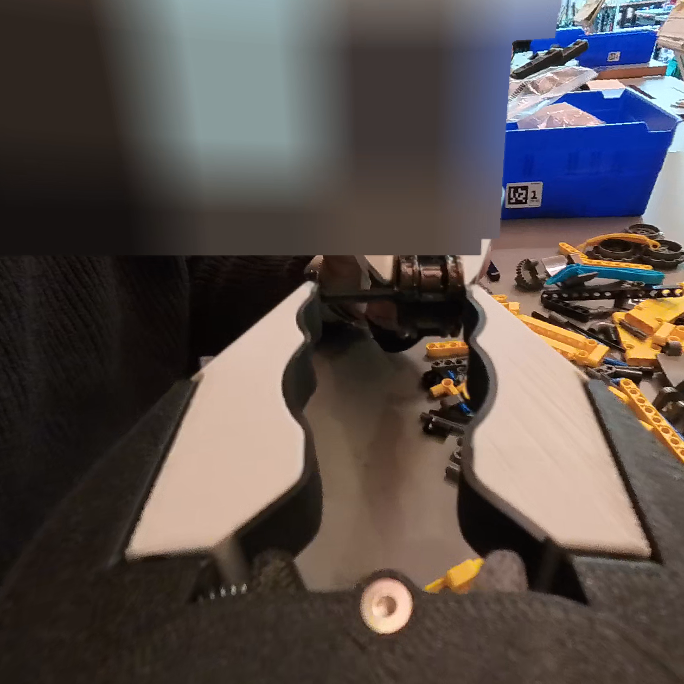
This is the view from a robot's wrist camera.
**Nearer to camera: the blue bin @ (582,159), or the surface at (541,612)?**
The surface at (541,612) is nearer the lens.

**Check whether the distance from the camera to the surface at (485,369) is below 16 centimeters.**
Yep.

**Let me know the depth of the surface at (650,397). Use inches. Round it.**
It's 10 inches away.

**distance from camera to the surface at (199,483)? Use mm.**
Estimated at 75 millimeters.

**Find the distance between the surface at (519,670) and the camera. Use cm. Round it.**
It's roughly 5 centimeters from the lens.

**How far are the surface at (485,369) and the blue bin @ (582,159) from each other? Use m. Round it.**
Somewhere around 0.45 meters.

